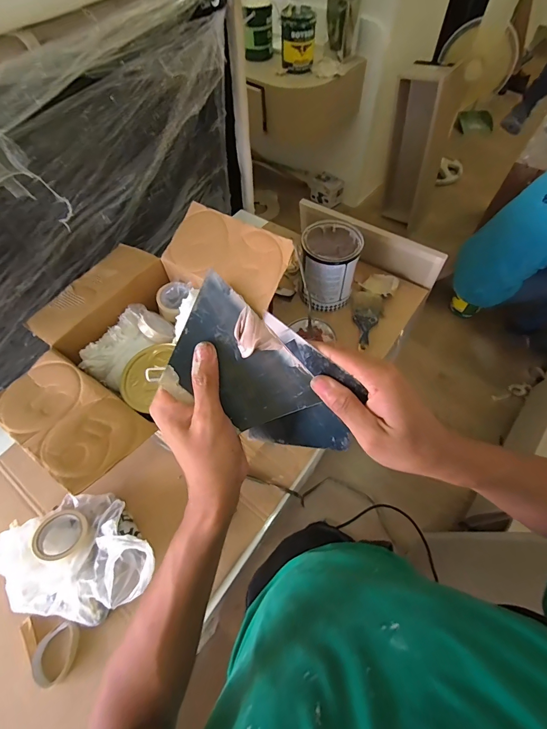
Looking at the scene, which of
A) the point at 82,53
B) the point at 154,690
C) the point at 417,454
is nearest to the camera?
the point at 417,454

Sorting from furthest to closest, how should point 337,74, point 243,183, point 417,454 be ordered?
1. point 337,74
2. point 243,183
3. point 417,454

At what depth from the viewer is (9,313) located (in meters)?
0.840

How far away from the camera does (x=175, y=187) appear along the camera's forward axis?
100.1 centimetres

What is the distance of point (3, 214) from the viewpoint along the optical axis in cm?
73.2

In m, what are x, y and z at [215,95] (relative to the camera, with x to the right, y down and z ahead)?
(-0.160, -0.738, 0.929)

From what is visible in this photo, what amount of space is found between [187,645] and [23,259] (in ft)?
2.876

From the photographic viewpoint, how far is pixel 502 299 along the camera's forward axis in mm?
1714

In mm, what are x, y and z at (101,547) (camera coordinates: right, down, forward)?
(-337, 358, 664)

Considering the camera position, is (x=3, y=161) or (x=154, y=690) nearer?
(x=154, y=690)

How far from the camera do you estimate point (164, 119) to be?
85.9 centimetres

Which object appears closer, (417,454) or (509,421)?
(417,454)

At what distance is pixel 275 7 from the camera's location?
1.692 m

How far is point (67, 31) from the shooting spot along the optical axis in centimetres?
65.8

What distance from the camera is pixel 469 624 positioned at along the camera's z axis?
0.824 ft

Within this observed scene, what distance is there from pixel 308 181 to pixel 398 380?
2.611 m

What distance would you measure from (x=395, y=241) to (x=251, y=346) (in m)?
0.892

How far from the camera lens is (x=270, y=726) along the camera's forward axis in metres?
0.236

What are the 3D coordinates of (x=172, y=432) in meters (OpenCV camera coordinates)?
(-0.082, 0.056, 0.277)

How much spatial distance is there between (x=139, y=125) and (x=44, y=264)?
410 millimetres

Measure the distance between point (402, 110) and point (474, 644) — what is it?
2438 millimetres

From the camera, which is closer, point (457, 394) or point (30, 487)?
point (30, 487)

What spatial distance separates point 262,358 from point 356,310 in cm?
78.1
